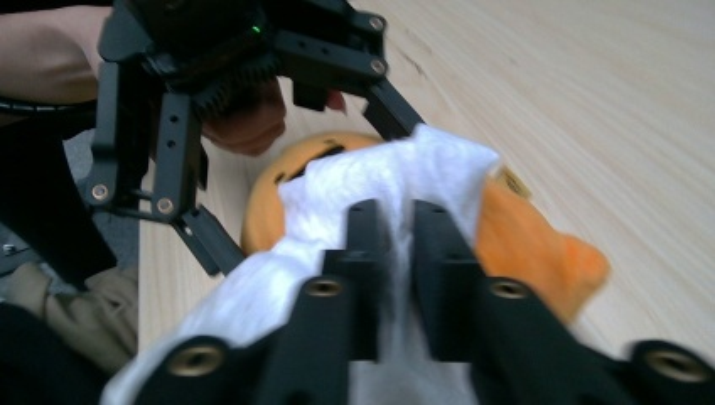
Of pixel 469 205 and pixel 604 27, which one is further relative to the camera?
pixel 604 27

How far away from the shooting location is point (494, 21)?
1.267 feet

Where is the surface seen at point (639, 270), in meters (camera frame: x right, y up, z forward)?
(0.155, -0.037, 0.198)

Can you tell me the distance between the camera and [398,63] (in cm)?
35.4

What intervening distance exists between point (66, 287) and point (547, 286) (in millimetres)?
455

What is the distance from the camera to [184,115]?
140 mm

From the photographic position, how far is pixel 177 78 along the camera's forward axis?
141 millimetres

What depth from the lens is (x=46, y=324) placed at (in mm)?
254

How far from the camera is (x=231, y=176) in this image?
281 millimetres

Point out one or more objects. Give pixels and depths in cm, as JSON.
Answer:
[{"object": "toy", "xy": [521, 245], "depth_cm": 11.0}]

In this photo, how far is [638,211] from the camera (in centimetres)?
22.2

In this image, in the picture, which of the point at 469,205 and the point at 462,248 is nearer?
the point at 462,248

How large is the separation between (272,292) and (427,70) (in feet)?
0.976

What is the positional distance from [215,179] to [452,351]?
0.808 feet

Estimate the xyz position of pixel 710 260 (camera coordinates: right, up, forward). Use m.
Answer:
(0.192, -0.031, 0.198)

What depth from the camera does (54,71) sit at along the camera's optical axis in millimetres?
213

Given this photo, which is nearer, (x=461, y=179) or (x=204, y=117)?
(x=461, y=179)
